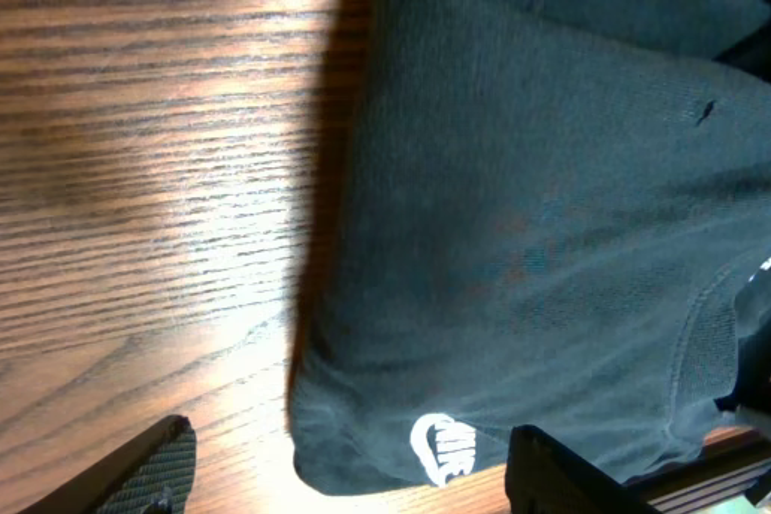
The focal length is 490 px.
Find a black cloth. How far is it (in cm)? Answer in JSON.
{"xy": [586, 177], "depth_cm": 12.0}
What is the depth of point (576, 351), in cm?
16.1
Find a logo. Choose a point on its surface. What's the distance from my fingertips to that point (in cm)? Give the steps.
Where the fingertips would meet: pixel (349, 442), depth ≈ 9.5 cm
Logo: pixel (440, 438), depth ≈ 17.3 cm
Forward = object depth - fingertip depth = 17.3 - 9.5 = 7.8 cm
Right of the fingertips ≈ 3.1 cm
Down from the fingertips ≈ 2.6 cm
Straight-line distance = √(forward² + right² + down²) = √(7.8² + 3.1² + 2.6²) = 8.8 cm
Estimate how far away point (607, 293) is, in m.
0.151
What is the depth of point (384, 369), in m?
0.143
